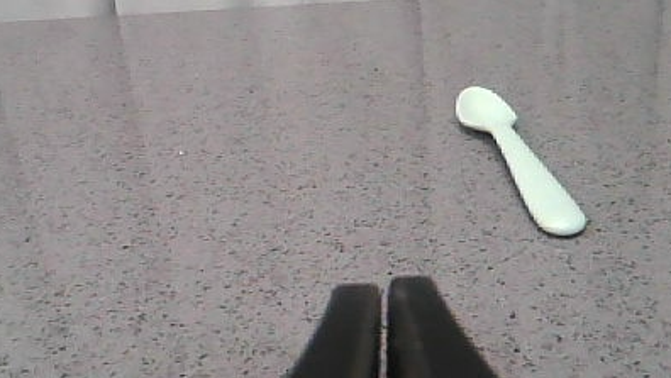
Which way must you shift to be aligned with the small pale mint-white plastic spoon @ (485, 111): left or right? right
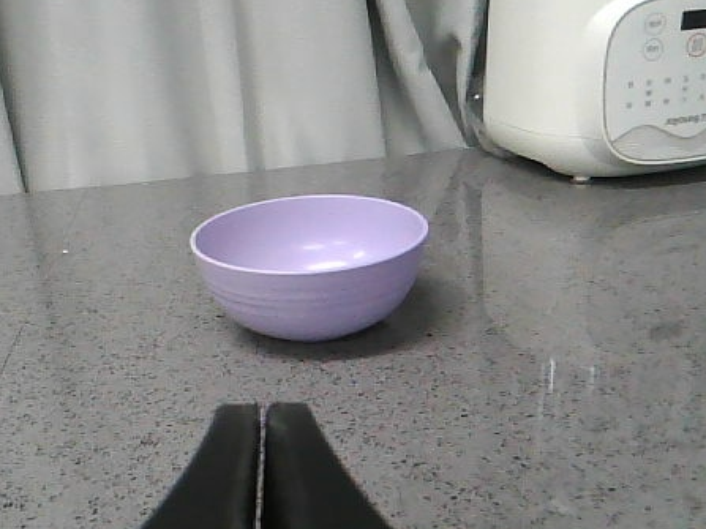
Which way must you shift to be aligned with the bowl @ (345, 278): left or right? right
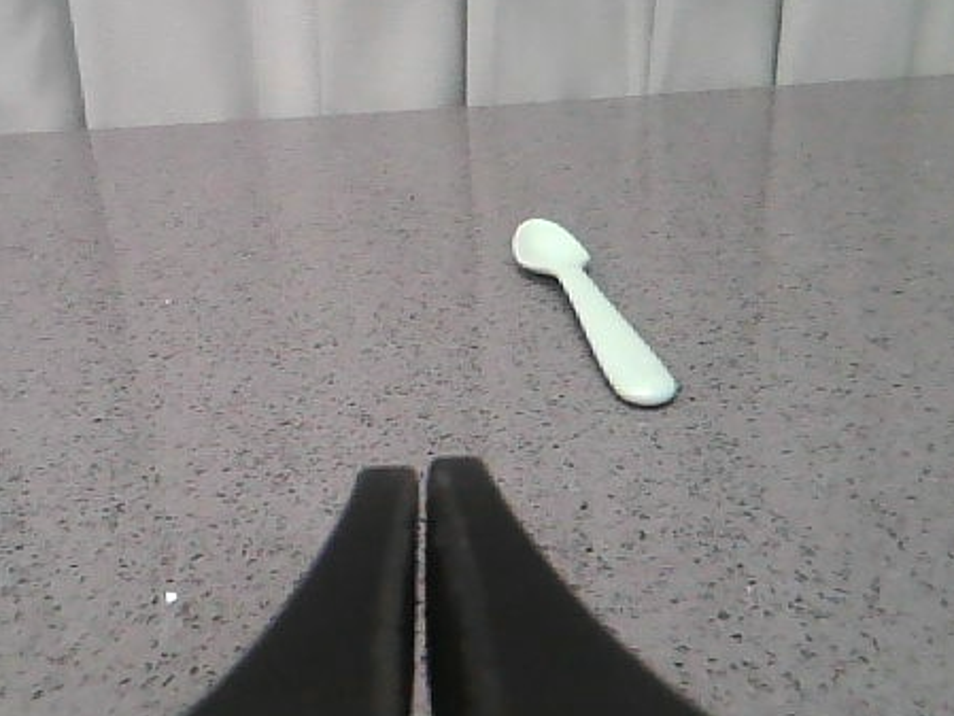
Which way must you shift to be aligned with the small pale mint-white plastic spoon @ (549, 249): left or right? right
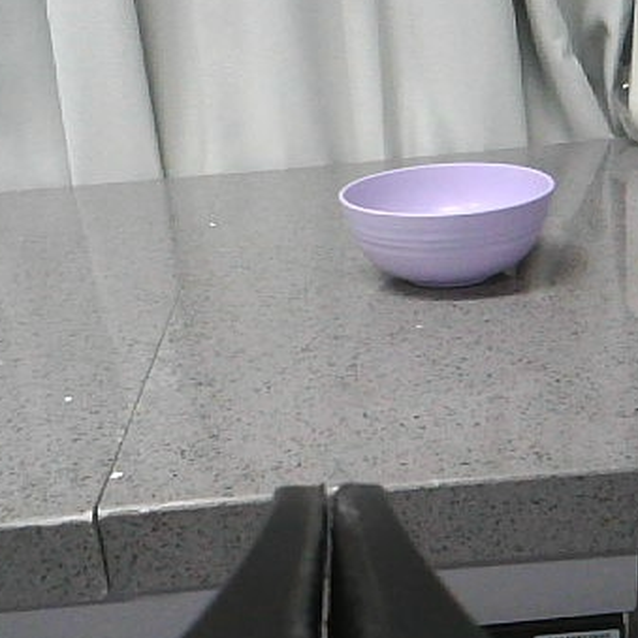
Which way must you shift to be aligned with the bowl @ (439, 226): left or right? right
